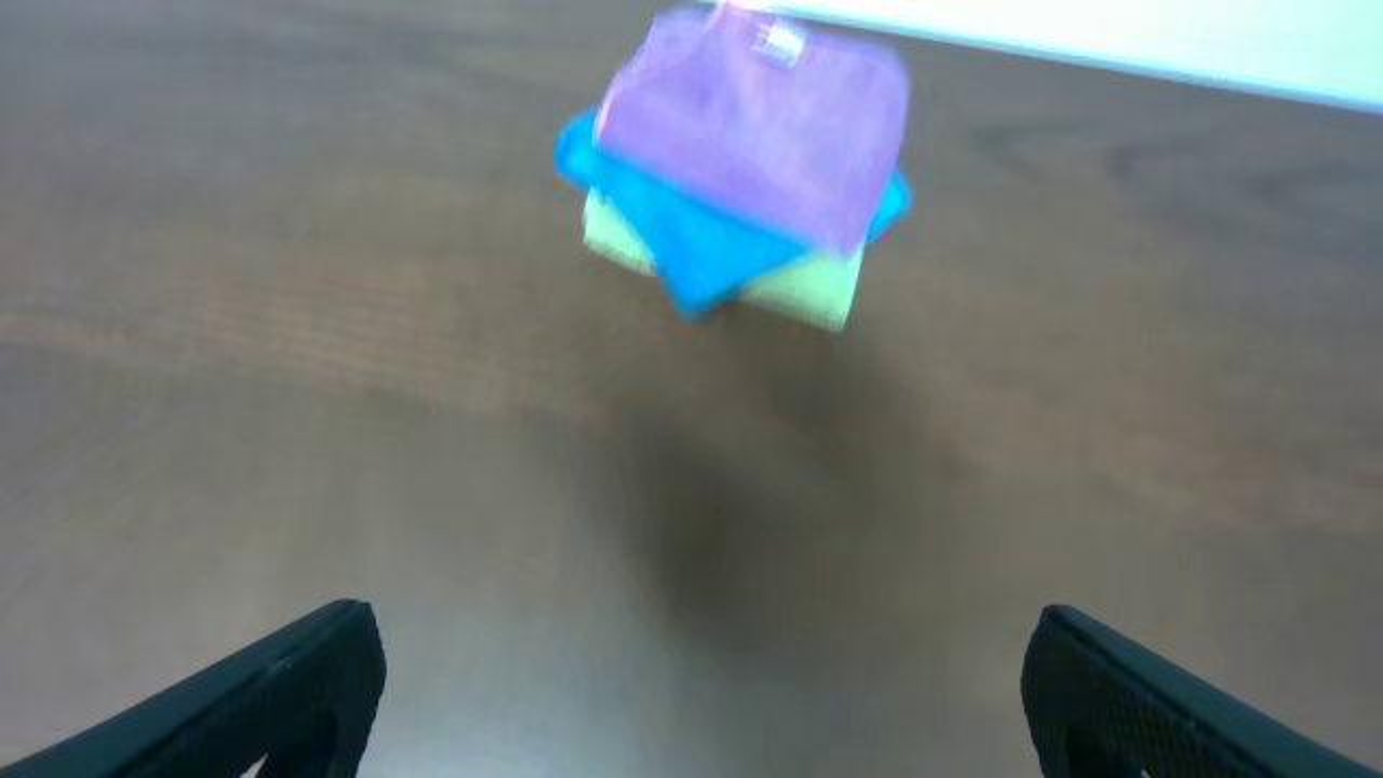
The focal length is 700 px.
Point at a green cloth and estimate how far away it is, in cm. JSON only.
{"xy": [804, 290], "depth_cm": 38.1}
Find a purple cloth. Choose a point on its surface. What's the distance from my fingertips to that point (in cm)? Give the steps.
Where the fingertips would meet: pixel (689, 638), depth: about 9.5 cm
Purple cloth: pixel (757, 104), depth: about 36.6 cm
Ahead = object depth - fingertip depth = 36.6 - 9.5 = 27.1 cm
Right of the fingertips: about 3.3 cm
Down from the fingertips: about -18.3 cm
Straight-line distance = sqrt(ahead^2 + right^2 + down^2) = sqrt(27.1^2 + 3.3^2 + (-18.3)^2) = 32.9 cm
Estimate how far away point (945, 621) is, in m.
0.34
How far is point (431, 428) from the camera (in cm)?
35.4
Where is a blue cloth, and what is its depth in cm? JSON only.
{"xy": [714, 249], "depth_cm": 34.8}
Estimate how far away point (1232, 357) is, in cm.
41.6
